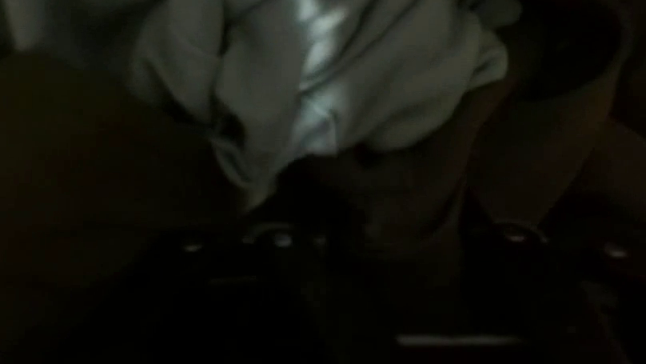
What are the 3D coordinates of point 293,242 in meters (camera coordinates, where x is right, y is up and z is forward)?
(-0.006, -0.011, 0.112)

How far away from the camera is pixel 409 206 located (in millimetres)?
121

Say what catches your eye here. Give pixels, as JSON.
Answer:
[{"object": "crumpled grey-green cloth", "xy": [370, 50]}]

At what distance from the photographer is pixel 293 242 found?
0.112m

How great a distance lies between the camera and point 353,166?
0.410ft

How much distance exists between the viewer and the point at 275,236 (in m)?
0.113

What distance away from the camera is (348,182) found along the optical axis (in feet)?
0.405

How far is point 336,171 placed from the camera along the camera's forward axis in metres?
0.125

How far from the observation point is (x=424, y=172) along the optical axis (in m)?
0.124

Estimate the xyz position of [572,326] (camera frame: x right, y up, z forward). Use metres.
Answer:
(0.038, -0.022, 0.094)

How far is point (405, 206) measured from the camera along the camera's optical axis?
0.121 metres
